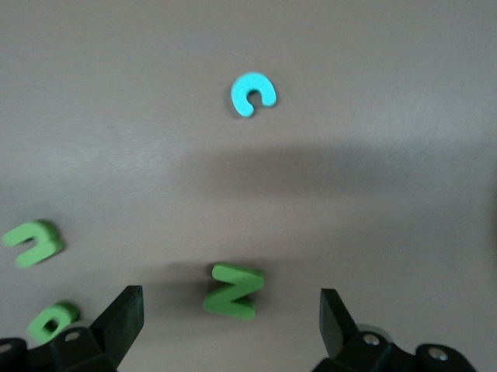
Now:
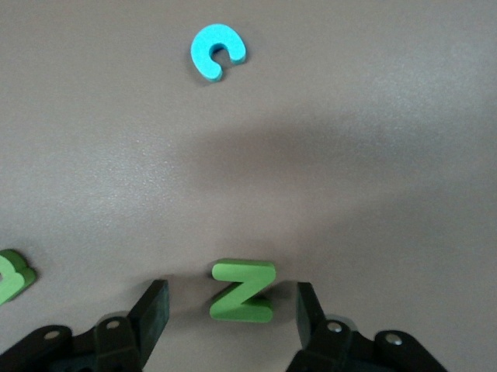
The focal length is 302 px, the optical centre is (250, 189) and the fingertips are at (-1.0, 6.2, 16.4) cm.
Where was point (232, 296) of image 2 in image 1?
[224, 294]
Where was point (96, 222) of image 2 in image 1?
[123, 211]
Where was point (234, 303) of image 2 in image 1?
[224, 300]
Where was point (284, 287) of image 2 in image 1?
[269, 292]
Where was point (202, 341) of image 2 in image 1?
[193, 326]
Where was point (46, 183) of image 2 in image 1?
[88, 172]
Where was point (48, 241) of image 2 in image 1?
[79, 220]
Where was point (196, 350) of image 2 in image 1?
[186, 333]
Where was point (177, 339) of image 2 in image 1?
[171, 322]
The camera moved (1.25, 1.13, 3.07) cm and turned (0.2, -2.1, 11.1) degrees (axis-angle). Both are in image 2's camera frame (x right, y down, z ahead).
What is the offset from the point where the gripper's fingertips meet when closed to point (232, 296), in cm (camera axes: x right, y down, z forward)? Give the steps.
In image 1: (224, 294)
Lens distortion: small
Corrected for the turn = (224, 294) rotated by (-0.2, 2.1, -11.1) degrees = (256, 297)
Disparity in x = 256 - 232 = 24 px
Pixels from centre = 256 - 250 = 6 px
Depth = (focal length × move right - pixels from centre × move ahead) / disparity = (302 × 1.25 - 6 × 3.07) / 24 = (377.5 - 18.42) / 24 = 359.08 / 24 = 15.0 cm
Right of the camera = (x - centre x) × depth / focal length = (232 - 250) × 15.0 / 302 = -0.9 cm
Down from the camera = (y - centre y) × depth / focal length = (296 - 189) × 15.0 / 302 = 5.3 cm
Offset = (right, down, depth) - fingertips = (-0.9, 5.3, 15.0) - (-1.0, 6.2, 16.4) = (0.1, -0.9, -1.4) cm
Between the fingers? yes
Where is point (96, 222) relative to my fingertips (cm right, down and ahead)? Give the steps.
In image 1: (123, 211)
Lens distortion: small
Corrected for the turn = (123, 211) rotated by (-0.2, 2.1, -11.1) degrees = (142, 234)
Disparity in x = 142 - 96 = 46 px
Pixels from centre = 142 - 250 = -108 px
Depth = (focal length × move right - pixels from centre × move ahead) / disparity = (302 × 1.25 - (-108) × 3.07) / 46 = (377.5 - (-331.56)) / 46 = 709.06 / 46 = 15.4 cm
Right of the camera = (x - centre x) × depth / focal length = (96 - 250) × 15.4 / 302 = -7.9 cm
Down from the camera = (y - centre y) × depth / focal length = (222 - 189) × 15.4 / 302 = 1.7 cm
Offset = (right, down, depth) - fingertips = (-7.9, 1.7, 15.4) - (-1.0, 6.2, 16.4) = (-6.9, -4.5, -1.0) cm
Between the fingers? no
